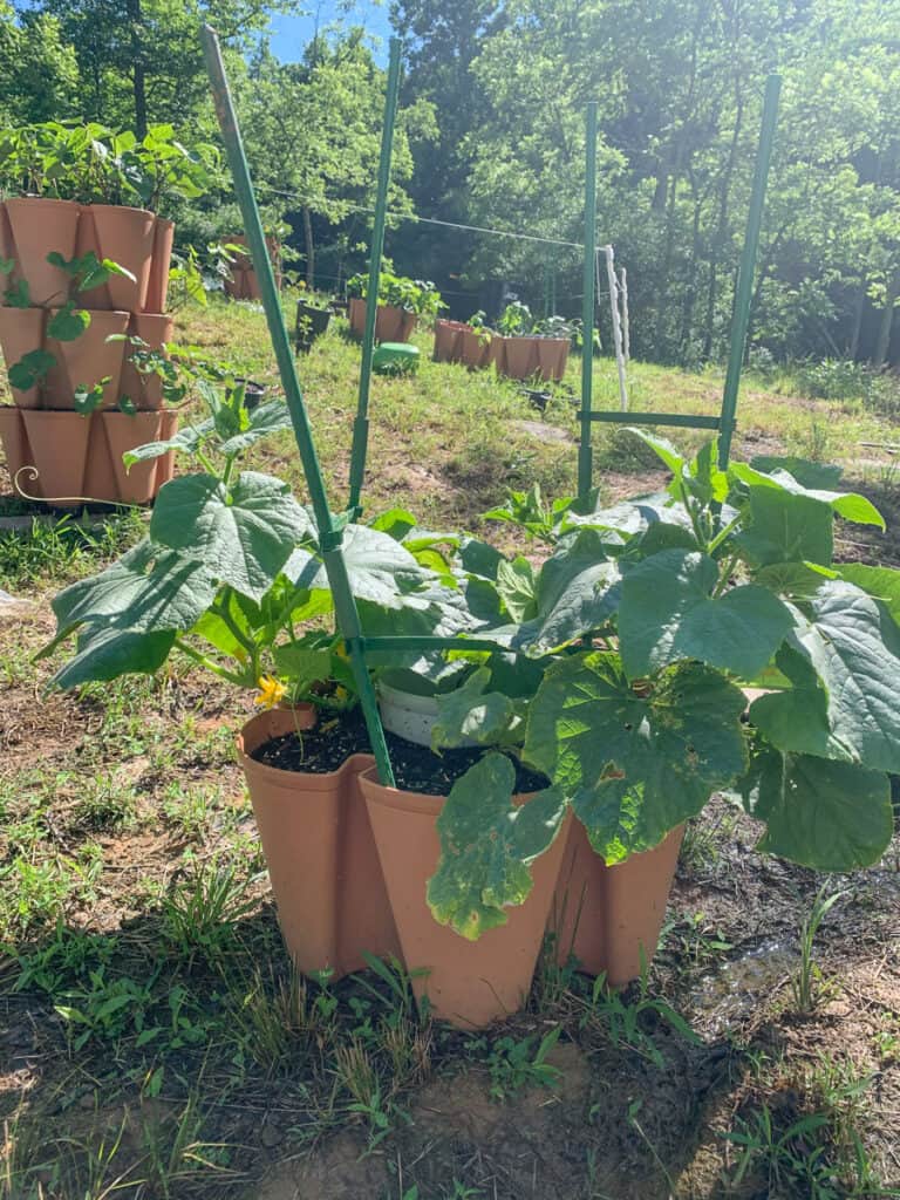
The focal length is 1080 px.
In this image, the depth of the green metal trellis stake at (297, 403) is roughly 99 cm.
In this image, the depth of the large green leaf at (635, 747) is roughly 94 cm.
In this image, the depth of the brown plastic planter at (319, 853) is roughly 114 cm.
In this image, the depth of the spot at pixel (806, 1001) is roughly 115 cm.
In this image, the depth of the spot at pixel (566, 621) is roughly 95 cm.
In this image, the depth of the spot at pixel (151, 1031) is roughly 110 cm.
